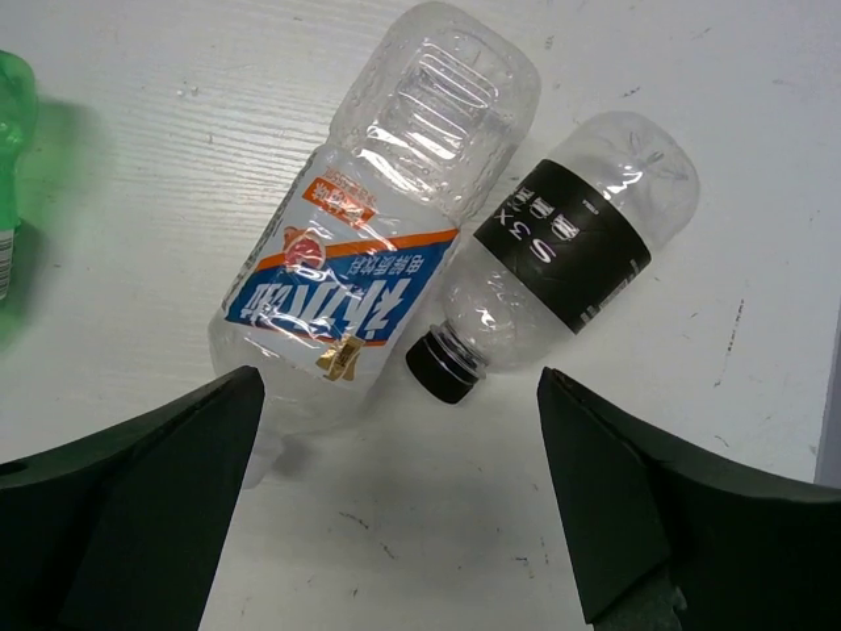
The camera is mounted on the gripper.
Say how far the tool tip is from the green bottle. -> 18.5 cm.
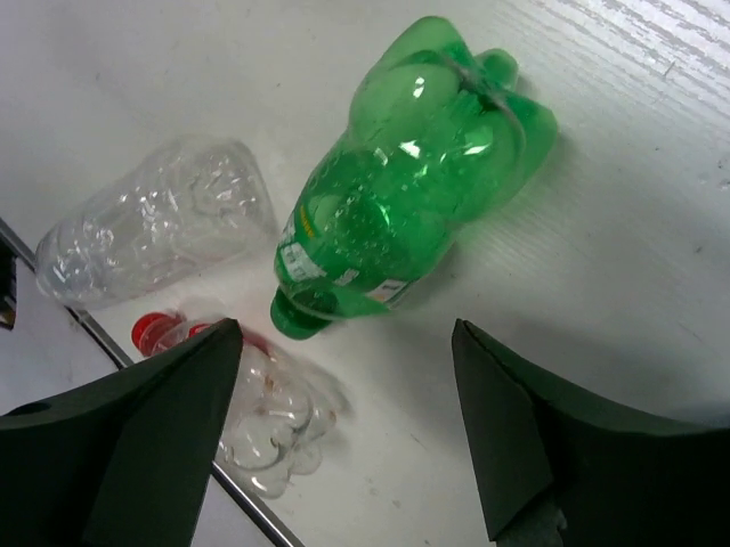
Say how far the tool tip is from the green plastic bottle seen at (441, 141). -> 6.7 cm.
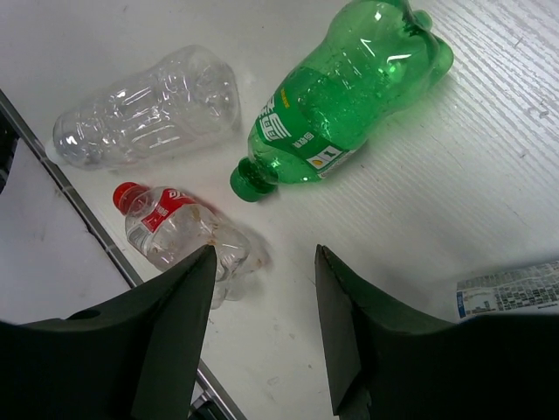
Say how far the tool tip is from the green plastic bottle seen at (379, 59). -> 10.4 cm.
